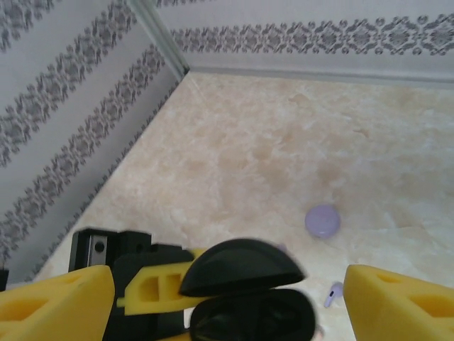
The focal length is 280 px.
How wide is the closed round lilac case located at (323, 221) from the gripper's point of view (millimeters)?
50
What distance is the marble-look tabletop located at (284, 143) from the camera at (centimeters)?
53.2
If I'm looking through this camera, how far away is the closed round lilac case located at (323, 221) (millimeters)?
405
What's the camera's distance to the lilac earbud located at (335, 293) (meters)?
0.358
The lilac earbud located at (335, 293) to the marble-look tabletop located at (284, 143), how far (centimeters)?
27.6
